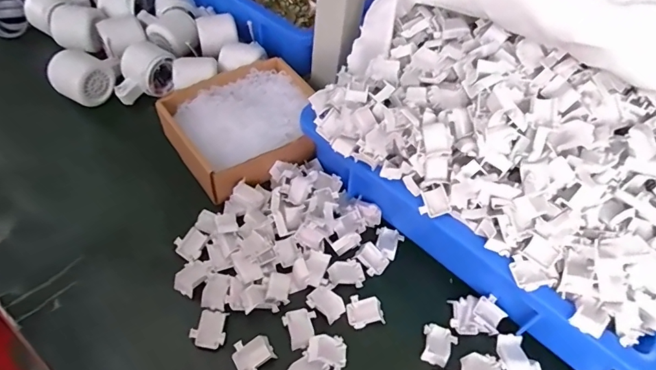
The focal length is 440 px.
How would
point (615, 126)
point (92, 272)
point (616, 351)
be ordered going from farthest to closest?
point (92, 272) > point (615, 126) > point (616, 351)

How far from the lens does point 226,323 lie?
1.248ft

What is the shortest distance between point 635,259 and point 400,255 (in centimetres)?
19.8

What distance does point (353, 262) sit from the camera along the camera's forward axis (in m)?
0.431

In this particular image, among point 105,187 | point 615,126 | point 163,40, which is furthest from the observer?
point 163,40

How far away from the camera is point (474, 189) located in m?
0.354

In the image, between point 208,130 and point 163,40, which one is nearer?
point 208,130

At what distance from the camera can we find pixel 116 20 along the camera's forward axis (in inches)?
22.30

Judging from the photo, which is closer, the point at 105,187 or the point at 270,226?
the point at 270,226

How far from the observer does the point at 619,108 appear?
35.9 centimetres

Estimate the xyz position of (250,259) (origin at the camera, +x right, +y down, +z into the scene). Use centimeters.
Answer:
(-7.3, 7.0, 41.0)

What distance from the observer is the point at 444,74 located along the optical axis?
0.409 meters

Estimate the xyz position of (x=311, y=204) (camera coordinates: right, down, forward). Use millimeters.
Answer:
(-17, 20, 447)

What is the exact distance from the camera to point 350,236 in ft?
1.396

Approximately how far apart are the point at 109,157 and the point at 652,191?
1.767 feet

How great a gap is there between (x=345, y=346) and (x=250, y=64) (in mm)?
349

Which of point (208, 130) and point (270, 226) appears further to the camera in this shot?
point (208, 130)

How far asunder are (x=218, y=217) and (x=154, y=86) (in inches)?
8.45

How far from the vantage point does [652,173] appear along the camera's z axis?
345 millimetres

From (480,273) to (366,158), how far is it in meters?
0.154

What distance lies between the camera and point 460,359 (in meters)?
0.383

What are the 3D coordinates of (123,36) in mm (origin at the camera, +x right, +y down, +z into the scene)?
(-268, -196, 571)

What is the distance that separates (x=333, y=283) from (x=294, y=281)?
1.49 inches
